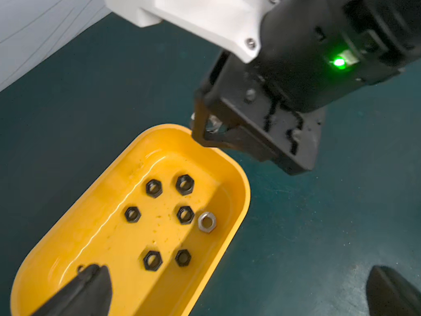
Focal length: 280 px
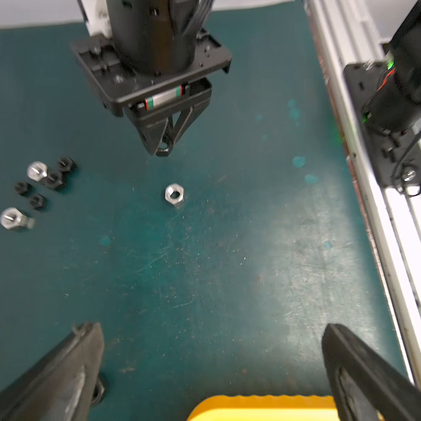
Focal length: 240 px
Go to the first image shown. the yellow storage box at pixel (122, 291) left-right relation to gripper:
left
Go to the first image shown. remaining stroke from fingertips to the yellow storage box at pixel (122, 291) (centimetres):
14.1
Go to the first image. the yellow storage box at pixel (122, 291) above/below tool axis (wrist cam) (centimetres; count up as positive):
-21.7
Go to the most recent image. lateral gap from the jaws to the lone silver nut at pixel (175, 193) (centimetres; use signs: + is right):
-4.9
